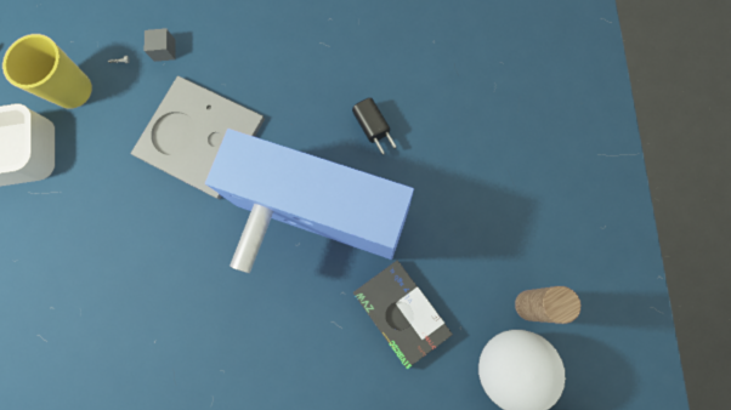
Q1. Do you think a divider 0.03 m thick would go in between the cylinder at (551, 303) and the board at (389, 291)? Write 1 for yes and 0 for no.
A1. 1

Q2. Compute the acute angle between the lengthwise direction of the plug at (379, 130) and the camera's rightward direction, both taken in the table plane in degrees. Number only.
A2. 61

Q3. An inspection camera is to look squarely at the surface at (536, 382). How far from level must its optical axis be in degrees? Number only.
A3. 80

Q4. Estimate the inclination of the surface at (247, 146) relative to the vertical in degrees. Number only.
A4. 90

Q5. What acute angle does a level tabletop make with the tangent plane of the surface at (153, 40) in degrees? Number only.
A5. 0

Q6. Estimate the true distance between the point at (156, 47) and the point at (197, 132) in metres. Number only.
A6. 0.10

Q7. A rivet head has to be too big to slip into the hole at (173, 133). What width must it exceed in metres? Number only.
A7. 0.05

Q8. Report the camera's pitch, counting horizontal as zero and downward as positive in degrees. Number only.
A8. 78

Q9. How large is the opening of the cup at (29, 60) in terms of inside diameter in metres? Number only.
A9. 0.05

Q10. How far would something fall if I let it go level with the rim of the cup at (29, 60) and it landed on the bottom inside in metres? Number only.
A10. 0.06

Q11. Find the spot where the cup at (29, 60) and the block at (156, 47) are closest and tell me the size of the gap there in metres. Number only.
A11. 0.07

